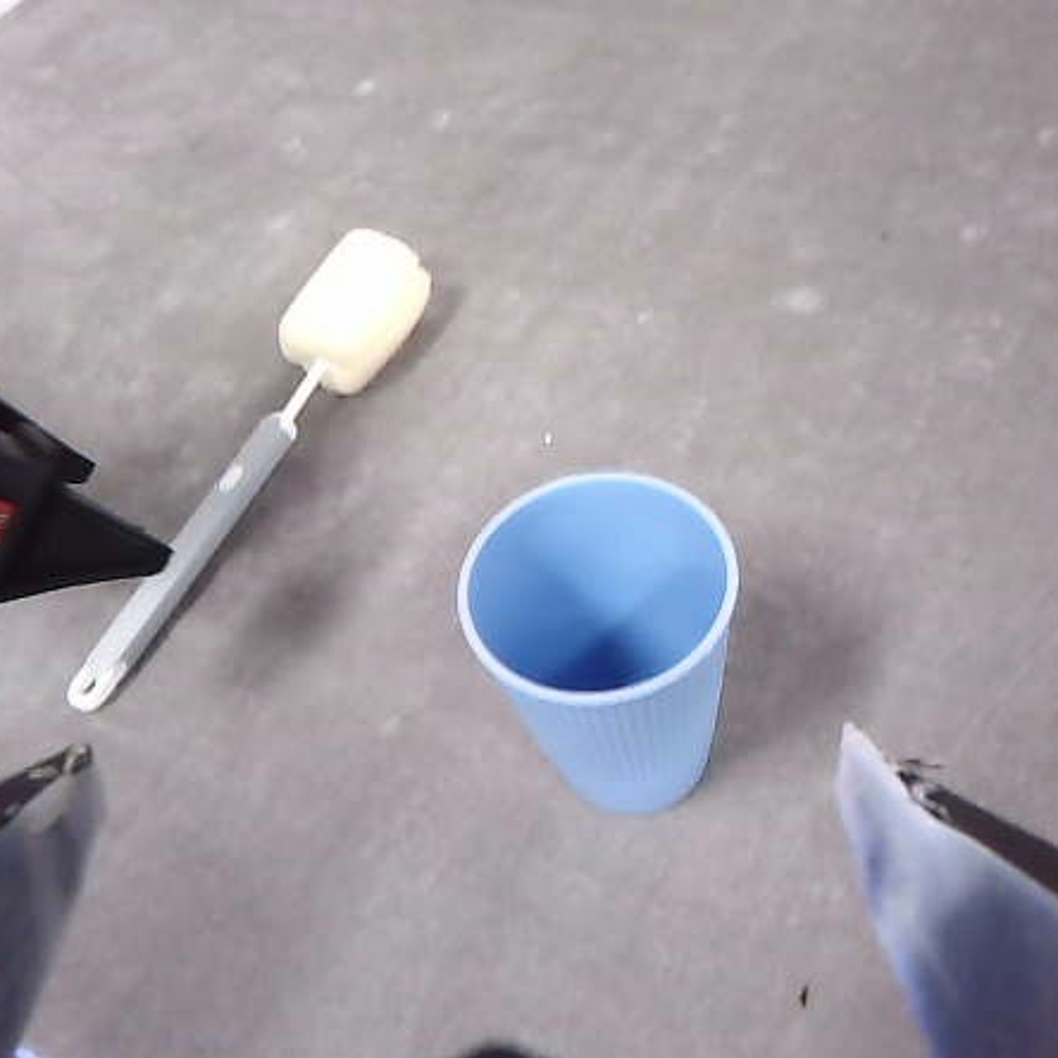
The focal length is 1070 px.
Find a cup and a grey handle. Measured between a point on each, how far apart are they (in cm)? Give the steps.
Cup: pixel (596, 589), depth ≈ 36.2 cm
Grey handle: pixel (120, 649), depth ≈ 46.3 cm
Offset in the image plane ≈ 19.6 cm
Depth offset = 46.3 − 36.2 = 10.1 cm
Distance = √(offset in the image plane² + depth offset²) = √(19.6² + 10.1²) = 22.0 cm
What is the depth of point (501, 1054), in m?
0.34
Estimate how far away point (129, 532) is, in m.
0.40
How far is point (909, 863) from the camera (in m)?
0.12
